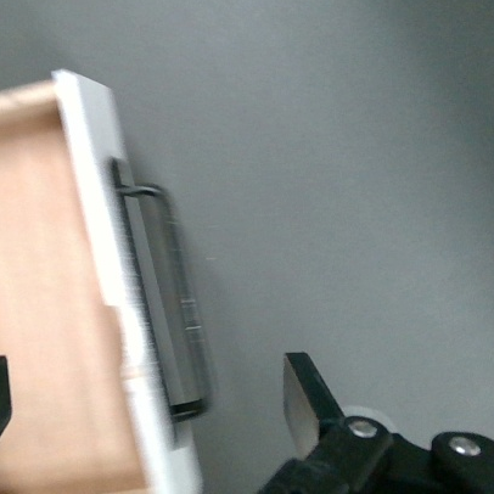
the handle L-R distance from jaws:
1.8 cm to the right.
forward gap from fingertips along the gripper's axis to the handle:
14.5 cm.
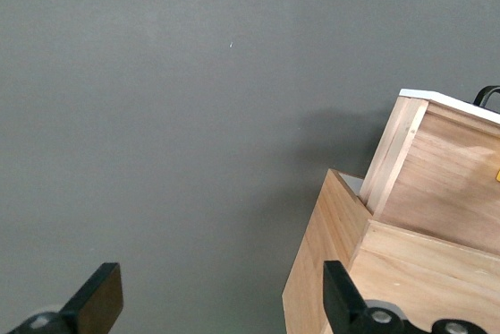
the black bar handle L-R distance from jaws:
28.0 cm to the right.
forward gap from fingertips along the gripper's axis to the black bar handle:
23.4 cm.
